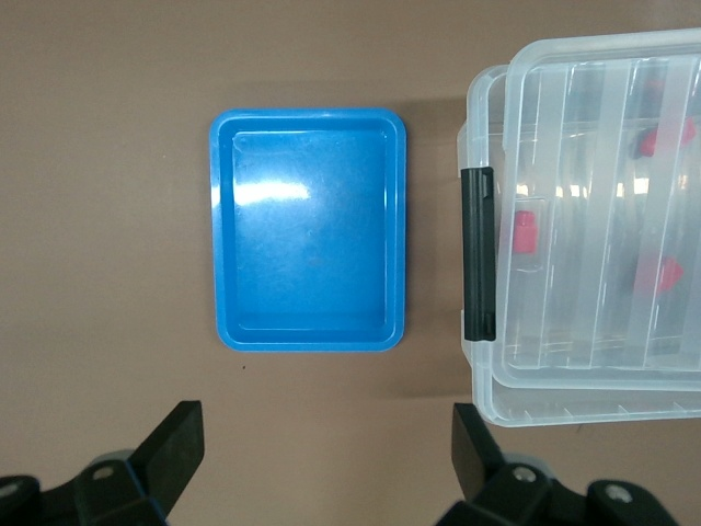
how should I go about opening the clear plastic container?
Release the latch on its side first, then lift the lid.
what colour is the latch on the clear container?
black
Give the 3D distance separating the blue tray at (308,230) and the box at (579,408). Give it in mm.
approximately 403 millimeters
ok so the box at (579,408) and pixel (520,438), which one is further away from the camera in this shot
pixel (520,438)
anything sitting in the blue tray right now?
No, the blue tray is empty.
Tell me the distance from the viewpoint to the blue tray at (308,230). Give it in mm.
approximately 606 millimeters
